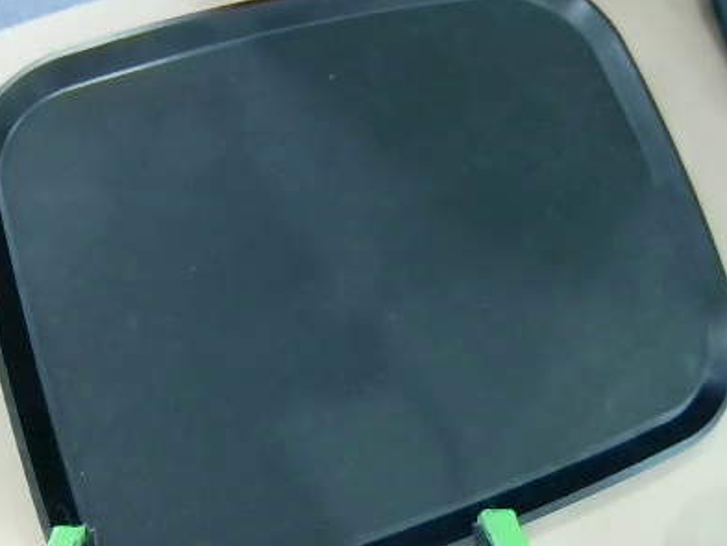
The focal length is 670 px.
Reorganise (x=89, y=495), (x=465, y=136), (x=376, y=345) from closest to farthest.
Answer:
(x=89, y=495), (x=376, y=345), (x=465, y=136)

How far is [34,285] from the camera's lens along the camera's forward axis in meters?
0.262

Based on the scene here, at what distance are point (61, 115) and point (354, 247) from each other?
0.148 meters

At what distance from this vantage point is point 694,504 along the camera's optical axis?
0.301m

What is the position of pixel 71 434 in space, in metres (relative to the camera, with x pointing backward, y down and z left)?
(-0.250, 0.065, 0.119)

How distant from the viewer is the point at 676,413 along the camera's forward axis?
30.6cm

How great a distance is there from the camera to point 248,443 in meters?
0.264

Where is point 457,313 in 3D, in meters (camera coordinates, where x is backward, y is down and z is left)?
(-0.295, 0.017, -0.042)

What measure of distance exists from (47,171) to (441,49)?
0.657 ft

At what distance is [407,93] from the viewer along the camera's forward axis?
31.9cm

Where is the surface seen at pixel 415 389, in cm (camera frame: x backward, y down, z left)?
(-28.3, 4.9, -2.3)

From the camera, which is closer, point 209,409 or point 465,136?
point 209,409

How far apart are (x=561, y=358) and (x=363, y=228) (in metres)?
0.108

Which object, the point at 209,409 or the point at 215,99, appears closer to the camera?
the point at 209,409

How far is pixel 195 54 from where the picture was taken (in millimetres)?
303

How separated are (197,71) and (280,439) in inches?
6.83

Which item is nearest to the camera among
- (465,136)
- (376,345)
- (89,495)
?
(89,495)

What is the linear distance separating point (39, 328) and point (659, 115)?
0.327 meters

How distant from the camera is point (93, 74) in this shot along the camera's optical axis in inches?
11.41

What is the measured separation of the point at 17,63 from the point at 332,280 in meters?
0.188

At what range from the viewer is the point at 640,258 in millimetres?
323

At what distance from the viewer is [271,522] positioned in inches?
10.12
